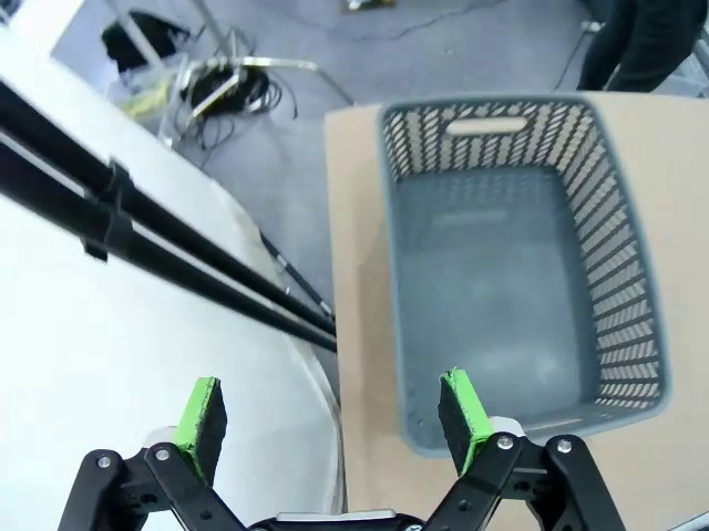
Question: What is the distance between the camera and the grey basket located at column 620, row 254?
Answer: 317 millimeters

Question: For the log: distance between the spot at column 45, row 373 and the grey basket located at column 620, row 254?
Answer: 600 millimeters

Question: Report the depth value at the spot at column 593, row 401.
Answer: 353 millimeters

Question: Camera-to-spot at column 285, row 294 range?
Answer: 566 millimeters

Question: Does the spot at column 259, row 170 or the spot at column 369, row 170 sit farther from the camera?
Answer: The spot at column 259, row 170

Question: Give me the depth of the spot at column 203, row 259.
Answer: 360 millimeters

Question: Depth reading at the spot at column 45, row 373?
Answer: 338 millimeters

